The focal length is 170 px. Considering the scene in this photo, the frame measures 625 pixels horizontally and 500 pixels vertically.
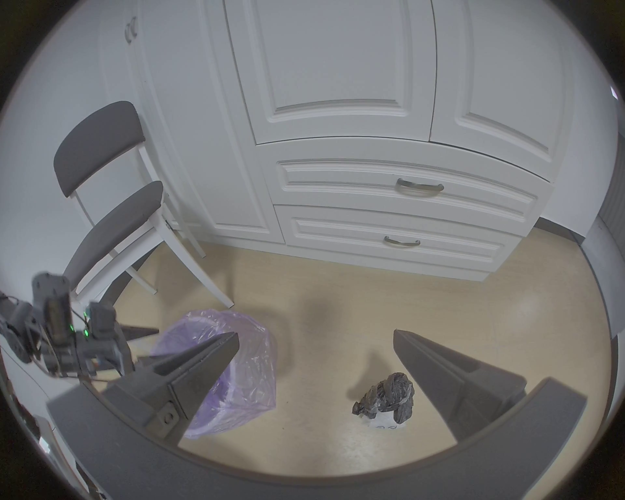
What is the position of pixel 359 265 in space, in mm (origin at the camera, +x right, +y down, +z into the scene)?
(181, 58, 623)

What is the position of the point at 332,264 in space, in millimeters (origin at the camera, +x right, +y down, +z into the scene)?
(80, 53, 651)

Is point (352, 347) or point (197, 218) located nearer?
point (352, 347)

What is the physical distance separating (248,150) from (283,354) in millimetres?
579

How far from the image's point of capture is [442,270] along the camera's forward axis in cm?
51.1

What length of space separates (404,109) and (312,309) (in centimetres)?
57.5

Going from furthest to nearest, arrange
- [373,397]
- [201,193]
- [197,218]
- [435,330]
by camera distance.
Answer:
[197,218] > [201,193] > [435,330] > [373,397]

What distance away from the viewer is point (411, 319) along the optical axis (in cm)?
46.1

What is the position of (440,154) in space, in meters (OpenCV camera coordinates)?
(0.264, -0.198, 0.266)

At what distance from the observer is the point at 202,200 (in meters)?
0.590

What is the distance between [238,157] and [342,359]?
2.090 ft

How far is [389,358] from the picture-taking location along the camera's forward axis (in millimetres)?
396

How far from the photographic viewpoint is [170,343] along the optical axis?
0.275 metres

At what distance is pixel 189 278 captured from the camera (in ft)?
2.254

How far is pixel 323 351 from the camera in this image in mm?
440

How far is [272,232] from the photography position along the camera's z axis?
616mm

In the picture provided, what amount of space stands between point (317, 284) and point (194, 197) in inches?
23.91

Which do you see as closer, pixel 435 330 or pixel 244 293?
pixel 435 330

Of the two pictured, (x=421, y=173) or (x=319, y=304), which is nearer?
(x=421, y=173)

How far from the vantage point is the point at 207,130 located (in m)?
0.366

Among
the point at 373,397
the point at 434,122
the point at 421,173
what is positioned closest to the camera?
the point at 434,122

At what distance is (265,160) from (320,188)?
0.162m

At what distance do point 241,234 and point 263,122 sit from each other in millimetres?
460
